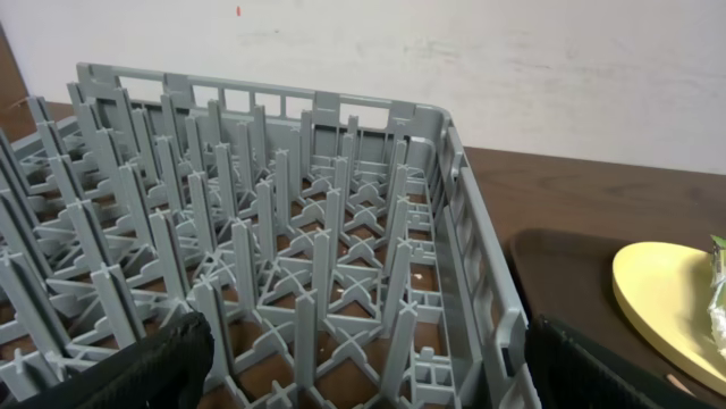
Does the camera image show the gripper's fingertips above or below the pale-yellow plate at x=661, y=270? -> below
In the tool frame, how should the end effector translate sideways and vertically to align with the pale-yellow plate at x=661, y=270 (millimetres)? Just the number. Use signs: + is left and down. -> -302, 151
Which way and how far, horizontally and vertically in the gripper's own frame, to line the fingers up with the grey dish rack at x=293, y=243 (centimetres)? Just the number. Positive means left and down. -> 6.6, 10.8
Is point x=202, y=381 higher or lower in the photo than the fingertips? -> lower
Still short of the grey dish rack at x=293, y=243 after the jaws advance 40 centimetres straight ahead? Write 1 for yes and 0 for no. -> 0
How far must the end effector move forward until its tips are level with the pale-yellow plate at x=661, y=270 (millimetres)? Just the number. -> 234
